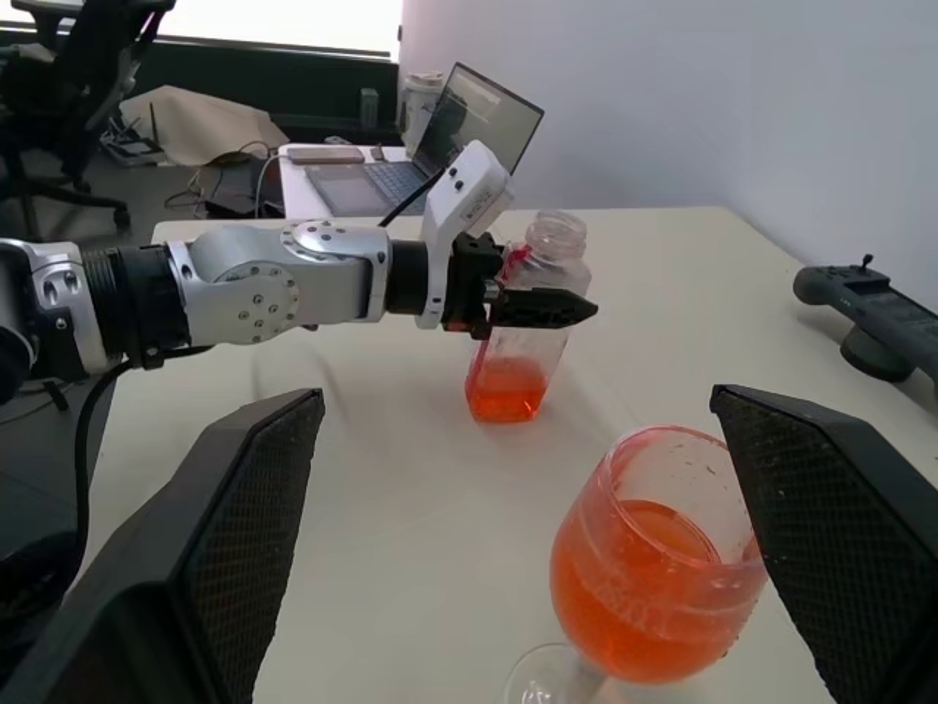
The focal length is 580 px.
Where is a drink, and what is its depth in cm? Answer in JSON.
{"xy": [639, 607], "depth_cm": 19.1}
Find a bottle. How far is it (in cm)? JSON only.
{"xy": [513, 365], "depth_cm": 41.5}
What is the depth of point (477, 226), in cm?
35.7
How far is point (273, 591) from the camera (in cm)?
7.7
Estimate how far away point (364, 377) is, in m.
0.456
